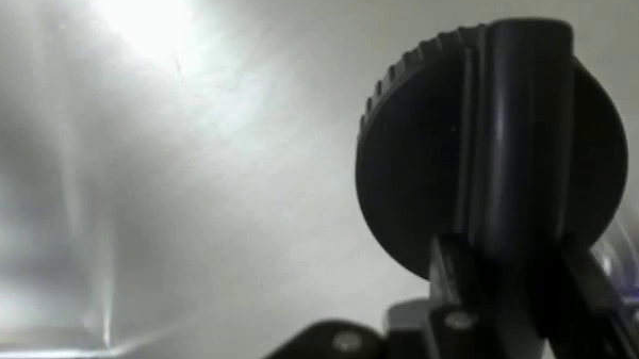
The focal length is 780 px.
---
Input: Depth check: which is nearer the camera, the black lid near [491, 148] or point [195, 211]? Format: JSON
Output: {"estimate": "black lid near [491, 148]"}
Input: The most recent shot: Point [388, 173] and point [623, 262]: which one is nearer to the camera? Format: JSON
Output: {"estimate": "point [388, 173]"}
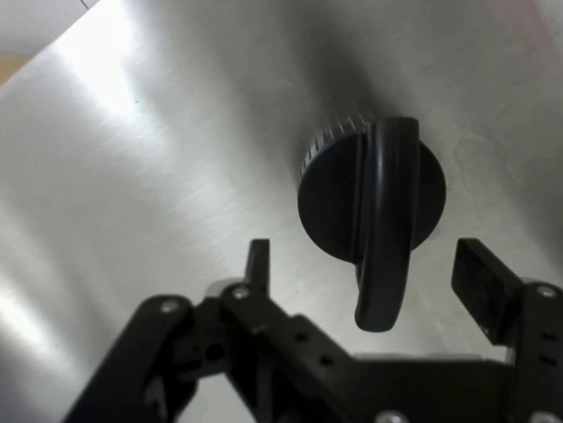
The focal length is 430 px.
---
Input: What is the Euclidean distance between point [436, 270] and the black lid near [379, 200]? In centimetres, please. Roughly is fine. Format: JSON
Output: {"estimate_cm": 10}
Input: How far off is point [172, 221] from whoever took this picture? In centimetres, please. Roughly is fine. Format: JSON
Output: {"estimate_cm": 24}
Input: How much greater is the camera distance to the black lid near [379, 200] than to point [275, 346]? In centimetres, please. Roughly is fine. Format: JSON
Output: {"estimate_cm": 7}
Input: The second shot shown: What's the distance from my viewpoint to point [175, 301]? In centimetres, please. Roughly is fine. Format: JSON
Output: {"estimate_cm": 11}
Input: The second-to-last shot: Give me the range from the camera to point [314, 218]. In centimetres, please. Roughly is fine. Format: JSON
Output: {"estimate_cm": 53}
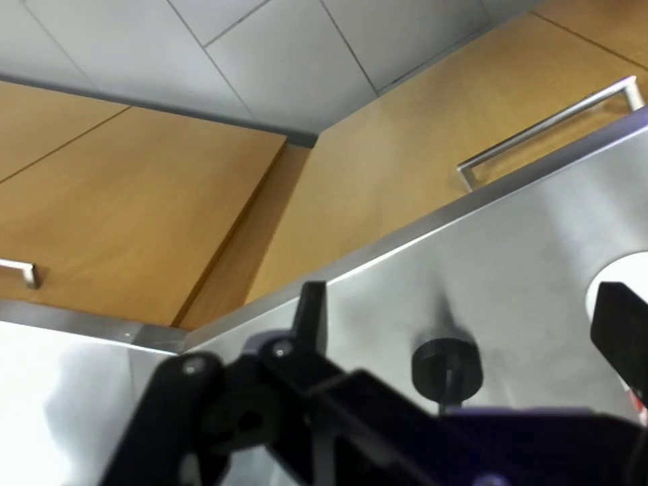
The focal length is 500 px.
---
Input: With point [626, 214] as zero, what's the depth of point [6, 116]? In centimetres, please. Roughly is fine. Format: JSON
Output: {"estimate_cm": 73}
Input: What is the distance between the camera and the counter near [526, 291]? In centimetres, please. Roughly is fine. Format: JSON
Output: {"estimate_cm": 43}
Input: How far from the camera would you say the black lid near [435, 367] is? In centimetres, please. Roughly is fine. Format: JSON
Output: {"estimate_cm": 46}
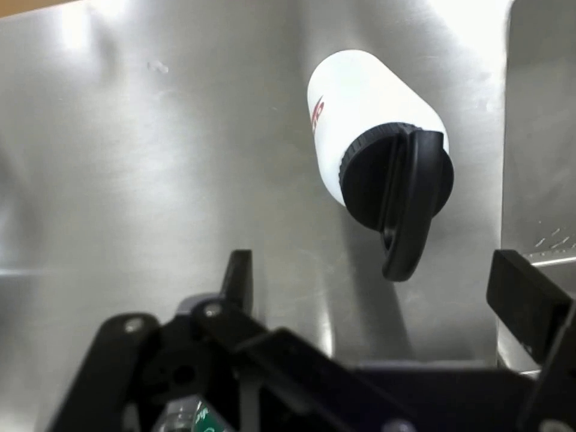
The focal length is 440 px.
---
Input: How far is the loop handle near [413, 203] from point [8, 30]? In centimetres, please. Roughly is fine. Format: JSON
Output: {"estimate_cm": 46}
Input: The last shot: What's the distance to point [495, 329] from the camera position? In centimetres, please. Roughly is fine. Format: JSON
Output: {"estimate_cm": 66}
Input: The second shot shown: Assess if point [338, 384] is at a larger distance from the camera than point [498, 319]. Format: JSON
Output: {"estimate": false}
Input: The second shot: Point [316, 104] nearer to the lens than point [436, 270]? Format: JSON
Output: {"estimate": true}
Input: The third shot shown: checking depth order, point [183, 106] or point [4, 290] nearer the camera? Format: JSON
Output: {"estimate": "point [4, 290]"}
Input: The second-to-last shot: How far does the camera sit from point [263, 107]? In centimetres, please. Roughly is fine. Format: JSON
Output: {"estimate_cm": 135}
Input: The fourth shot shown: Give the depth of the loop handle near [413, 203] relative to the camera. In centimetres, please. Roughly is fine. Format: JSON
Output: {"estimate_cm": 22}
